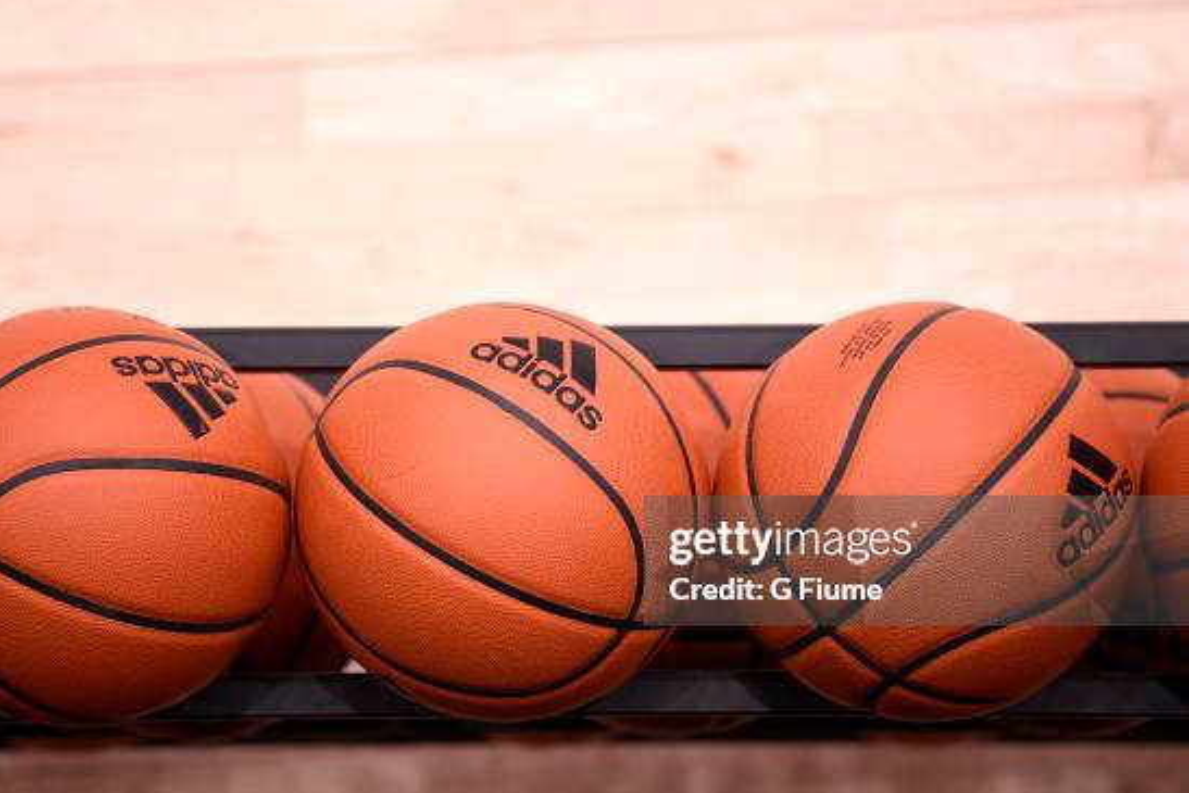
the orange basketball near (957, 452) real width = 23.7 cm.
